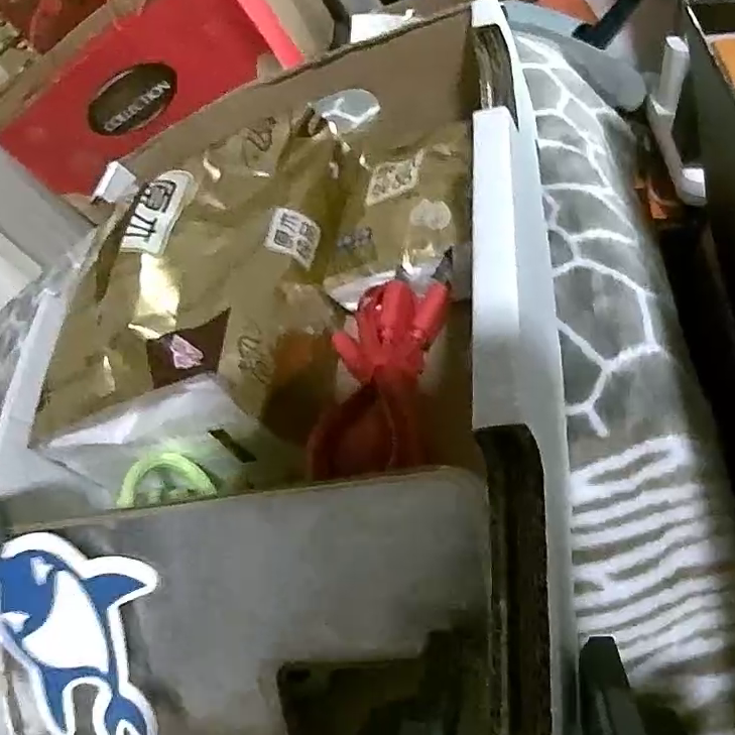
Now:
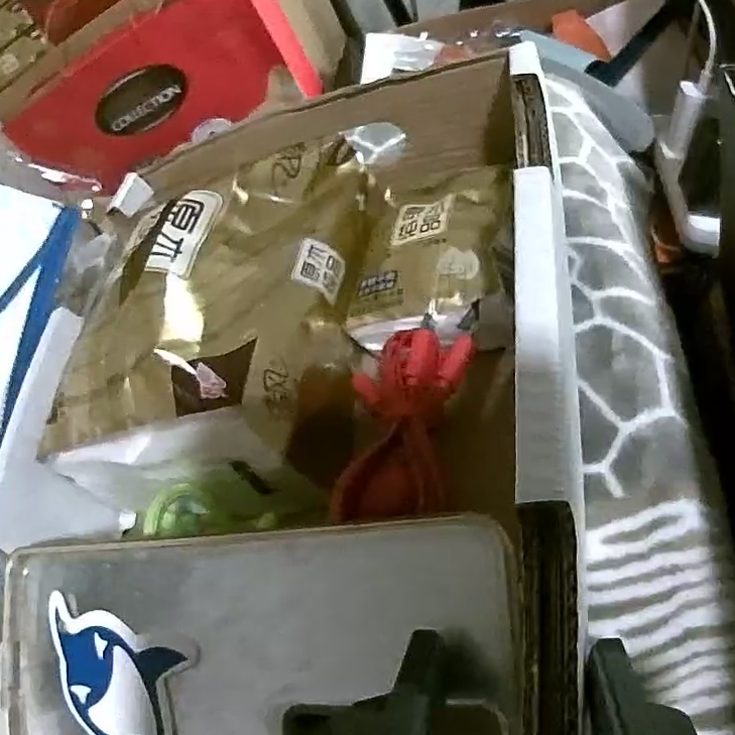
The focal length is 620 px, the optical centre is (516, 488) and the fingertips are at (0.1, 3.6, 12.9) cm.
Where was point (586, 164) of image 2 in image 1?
[563, 115]
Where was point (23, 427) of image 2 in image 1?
[14, 414]
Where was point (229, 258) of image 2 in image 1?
[203, 233]
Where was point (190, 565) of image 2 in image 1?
[170, 531]
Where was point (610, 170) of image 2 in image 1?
[589, 120]
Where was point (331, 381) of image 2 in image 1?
[310, 344]
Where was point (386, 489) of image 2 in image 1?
[360, 443]
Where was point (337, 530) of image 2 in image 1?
[311, 488]
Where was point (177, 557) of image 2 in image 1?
[158, 524]
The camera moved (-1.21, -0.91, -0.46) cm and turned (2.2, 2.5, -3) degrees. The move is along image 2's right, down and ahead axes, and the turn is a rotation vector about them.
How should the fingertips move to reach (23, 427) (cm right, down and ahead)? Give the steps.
Match in image 1: (14, 414)
Lens distortion: too large to triangulate
Estimated depth: about 16.2 cm
Right of the camera: about -16.9 cm
Down from the camera: about -2.1 cm
Offset = (right, down, depth) - fingertips = (-16.9, -2.1, 16.2) - (0.1, 3.6, 12.9) = (-17.0, -5.7, 3.3) cm
Between the fingers? no
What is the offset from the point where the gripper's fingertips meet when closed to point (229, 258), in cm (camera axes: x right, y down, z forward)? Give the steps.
Match in image 1: (203, 233)
Lens distortion: too large to triangulate
Estimated depth: about 17.5 cm
Right of the camera: about -9.3 cm
Down from the camera: about -7.4 cm
Offset = (right, down, depth) - fingertips = (-9.3, -7.4, 17.5) - (0.1, 3.6, 12.9) = (-9.4, -11.0, 4.6) cm
Between the fingers? no
